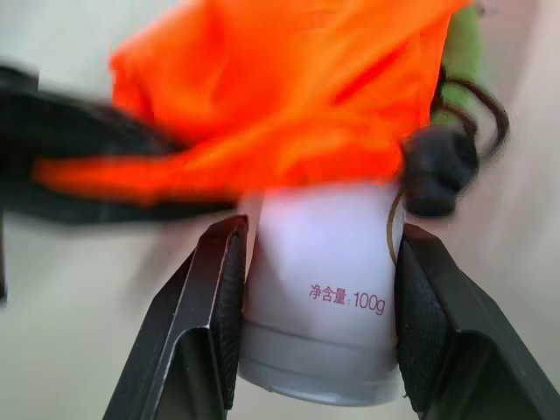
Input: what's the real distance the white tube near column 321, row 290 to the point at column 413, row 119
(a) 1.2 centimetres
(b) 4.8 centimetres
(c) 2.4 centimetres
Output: (b) 4.8 centimetres
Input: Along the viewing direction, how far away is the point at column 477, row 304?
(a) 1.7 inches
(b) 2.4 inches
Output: (b) 2.4 inches
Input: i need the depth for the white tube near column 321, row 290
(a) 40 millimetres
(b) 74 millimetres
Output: (b) 74 millimetres
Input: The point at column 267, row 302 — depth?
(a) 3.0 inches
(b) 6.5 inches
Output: (a) 3.0 inches
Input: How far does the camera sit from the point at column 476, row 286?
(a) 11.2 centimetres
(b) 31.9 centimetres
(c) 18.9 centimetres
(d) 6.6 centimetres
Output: (d) 6.6 centimetres
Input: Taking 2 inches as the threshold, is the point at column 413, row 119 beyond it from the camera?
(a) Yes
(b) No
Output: (a) Yes
